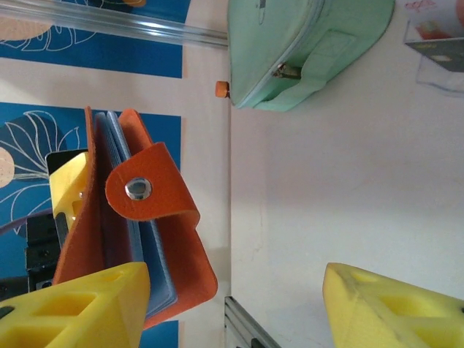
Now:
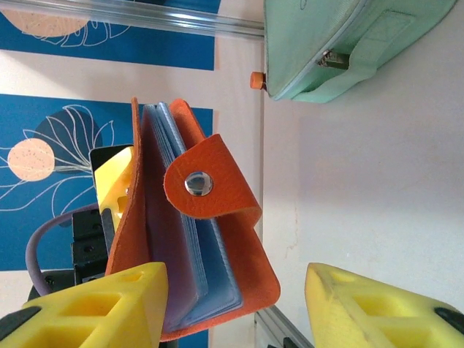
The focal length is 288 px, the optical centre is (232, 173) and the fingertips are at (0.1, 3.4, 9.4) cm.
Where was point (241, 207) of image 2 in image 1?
[178, 210]
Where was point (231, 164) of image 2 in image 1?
[171, 170]
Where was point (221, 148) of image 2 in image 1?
[162, 156]
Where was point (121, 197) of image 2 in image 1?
[76, 201]
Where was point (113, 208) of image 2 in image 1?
[68, 212]
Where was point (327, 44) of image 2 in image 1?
[281, 57]
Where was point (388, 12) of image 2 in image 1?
[331, 31]
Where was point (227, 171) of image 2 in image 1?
[166, 176]
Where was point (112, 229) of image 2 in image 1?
[66, 233]
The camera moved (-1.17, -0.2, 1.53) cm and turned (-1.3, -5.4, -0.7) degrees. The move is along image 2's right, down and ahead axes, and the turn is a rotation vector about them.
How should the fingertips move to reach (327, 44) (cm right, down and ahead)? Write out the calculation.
Match in image 1: (281, 57)
Lens distortion: small, but the point shifts too little to triangulate reliably
Depth ~ 28.0 cm
Right of the camera ~ 9.4 cm
Down from the camera ~ -12.7 cm
Offset = (right, down, depth) - fingertips = (9.4, -12.7, 28.0) - (0.1, 3.4, 9.4) = (9.3, -16.1, 18.6) cm
Between the fingers? no
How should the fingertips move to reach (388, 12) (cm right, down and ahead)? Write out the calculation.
Match in image 1: (331, 31)
Lens distortion: small
Corrected for the turn = (331, 31) rotated by (1.3, 5.4, 0.7) degrees = (366, 19)
Parallax in x = 366 - 388 = -22 px
Pixels from centre = 366 - 232 = 134 px
Depth = (focal length * move right - pixels from centre * move ahead) / parallax = (288 * (-1.17) - 134 * 1.53) / (-22) = (-336.96 - 205.02) / (-22) = -541.98 / (-22) = 24.6 cm
Right of the camera ~ 13.5 cm
Down from the camera ~ -14.0 cm
Offset = (right, down, depth) - fingertips = (13.5, -14.0, 24.6) - (0.1, 3.4, 9.4) = (13.4, -17.4, 15.2) cm
Between the fingers? no
